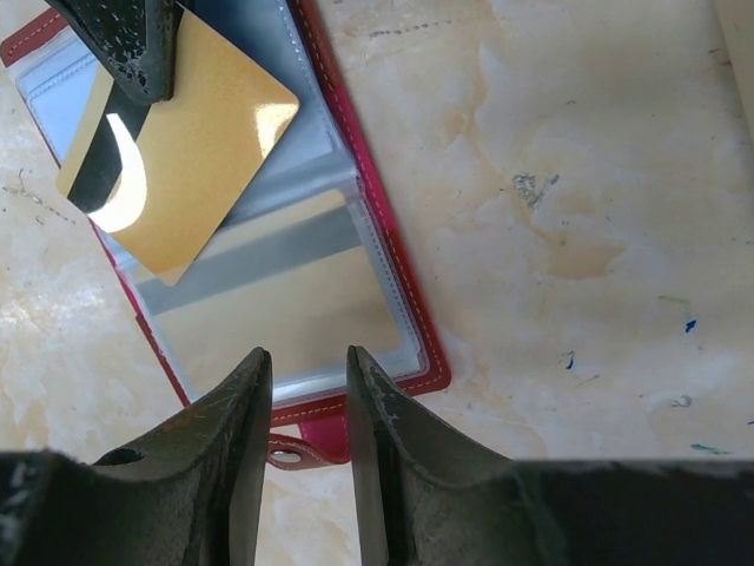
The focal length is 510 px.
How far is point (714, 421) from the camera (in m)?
0.156
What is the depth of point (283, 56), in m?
0.142
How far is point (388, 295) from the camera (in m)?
0.158
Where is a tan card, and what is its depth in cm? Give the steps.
Location: (160, 168)
Opposite edges: (94, 82), (238, 195)
Apparent size = sqrt((238 - 94)^2 + (195 - 82)^2) = 183 px
Physical size: about 5.5 cm
Depth = focal length * physical size / apparent size = 510 * 5.5 / 183 = 15.3 cm
